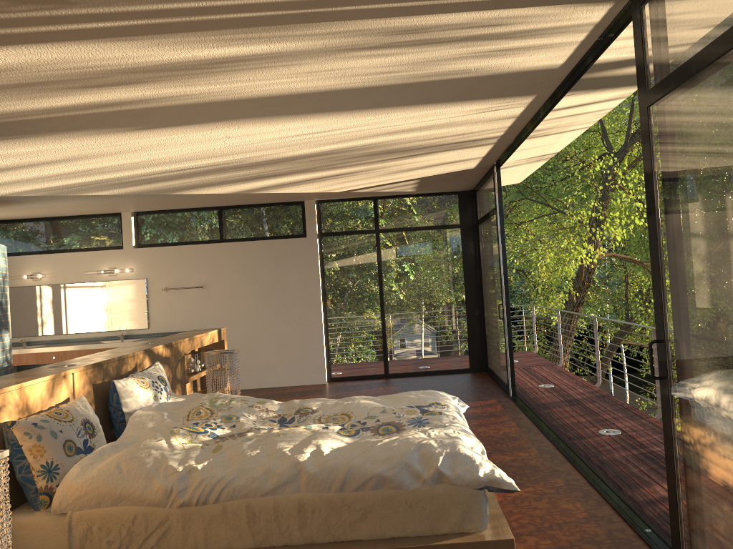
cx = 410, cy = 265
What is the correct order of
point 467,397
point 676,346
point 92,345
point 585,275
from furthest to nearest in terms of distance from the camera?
point 585,275 > point 92,345 > point 467,397 > point 676,346

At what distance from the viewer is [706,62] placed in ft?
7.05

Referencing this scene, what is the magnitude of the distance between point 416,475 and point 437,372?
6.02 meters

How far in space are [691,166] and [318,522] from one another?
201 cm

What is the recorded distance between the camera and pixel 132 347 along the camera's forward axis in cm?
442

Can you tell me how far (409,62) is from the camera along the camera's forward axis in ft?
9.61

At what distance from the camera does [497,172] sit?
6867 millimetres

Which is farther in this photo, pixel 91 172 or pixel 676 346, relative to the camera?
pixel 91 172

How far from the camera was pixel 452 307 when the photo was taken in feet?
28.4

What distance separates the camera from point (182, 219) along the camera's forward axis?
8581mm

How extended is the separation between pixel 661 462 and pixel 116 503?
3292 millimetres

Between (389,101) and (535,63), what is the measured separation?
815 millimetres

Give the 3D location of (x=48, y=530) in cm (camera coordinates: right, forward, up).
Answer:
(-148, 257, -108)

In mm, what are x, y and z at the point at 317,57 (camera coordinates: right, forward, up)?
(-384, 2613, 858)

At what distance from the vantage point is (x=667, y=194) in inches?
99.7

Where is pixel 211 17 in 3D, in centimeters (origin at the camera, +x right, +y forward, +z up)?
(-65, 206, 81)

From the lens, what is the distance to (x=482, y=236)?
805 cm

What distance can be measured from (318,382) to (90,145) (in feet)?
19.1

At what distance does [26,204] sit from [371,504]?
383 cm

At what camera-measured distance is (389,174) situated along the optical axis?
5.88 meters

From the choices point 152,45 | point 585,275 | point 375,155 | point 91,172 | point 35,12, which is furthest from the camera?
point 585,275

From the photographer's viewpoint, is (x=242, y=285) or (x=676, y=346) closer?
(x=676, y=346)

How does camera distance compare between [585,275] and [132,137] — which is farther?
[585,275]
